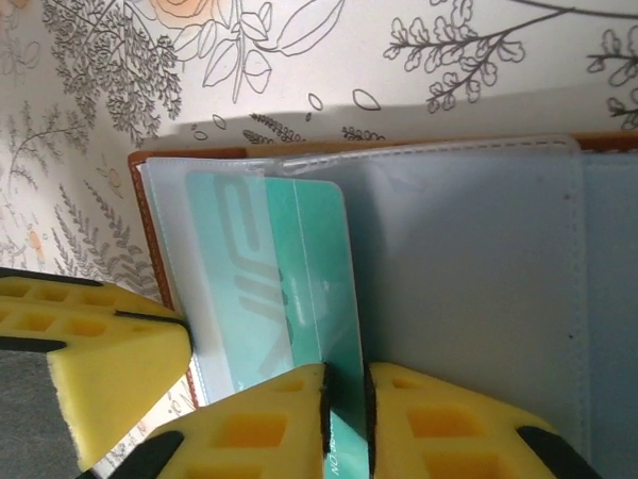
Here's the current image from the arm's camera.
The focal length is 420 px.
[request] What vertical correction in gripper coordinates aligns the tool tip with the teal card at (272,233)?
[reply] You'd move 29 mm up.
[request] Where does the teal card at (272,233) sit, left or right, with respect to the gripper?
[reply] For the teal card at (272,233), it's left.
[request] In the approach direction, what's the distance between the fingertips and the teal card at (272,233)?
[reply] 17 mm more.
